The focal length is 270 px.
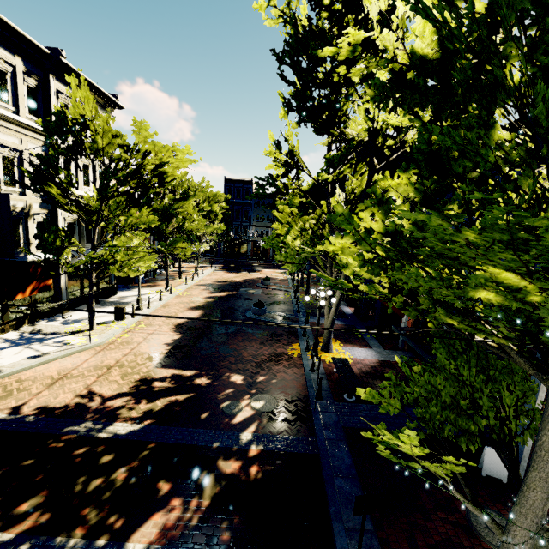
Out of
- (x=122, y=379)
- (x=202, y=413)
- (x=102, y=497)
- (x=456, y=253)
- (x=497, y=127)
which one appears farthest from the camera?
(x=122, y=379)

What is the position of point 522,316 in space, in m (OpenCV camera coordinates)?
(3.83, 0.66, 4.23)

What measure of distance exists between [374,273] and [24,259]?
17492mm

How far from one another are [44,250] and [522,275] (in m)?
15.3

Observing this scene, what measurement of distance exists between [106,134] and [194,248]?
16.9m

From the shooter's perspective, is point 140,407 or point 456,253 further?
point 140,407

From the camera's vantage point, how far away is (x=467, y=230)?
6.75 feet

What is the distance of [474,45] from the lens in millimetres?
2486

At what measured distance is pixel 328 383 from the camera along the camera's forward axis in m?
11.3

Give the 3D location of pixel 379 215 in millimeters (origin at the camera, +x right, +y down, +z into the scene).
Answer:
(1353, -756, 3533)

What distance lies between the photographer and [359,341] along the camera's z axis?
15.9 m

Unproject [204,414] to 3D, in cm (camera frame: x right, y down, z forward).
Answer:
(-232, 466, 912)

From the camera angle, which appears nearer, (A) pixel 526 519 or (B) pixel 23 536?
(A) pixel 526 519

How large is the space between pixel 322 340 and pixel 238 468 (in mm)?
9327

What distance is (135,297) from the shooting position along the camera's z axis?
21344mm

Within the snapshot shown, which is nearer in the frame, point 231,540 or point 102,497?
point 231,540

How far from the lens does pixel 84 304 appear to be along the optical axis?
18672mm

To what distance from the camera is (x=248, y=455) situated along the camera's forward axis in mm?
7648

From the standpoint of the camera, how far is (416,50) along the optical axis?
3.11 metres

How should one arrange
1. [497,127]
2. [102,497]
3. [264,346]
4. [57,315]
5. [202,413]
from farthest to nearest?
[57,315], [264,346], [202,413], [102,497], [497,127]

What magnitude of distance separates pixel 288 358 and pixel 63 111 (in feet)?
48.4

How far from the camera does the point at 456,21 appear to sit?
205cm

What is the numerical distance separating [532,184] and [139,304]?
19776mm
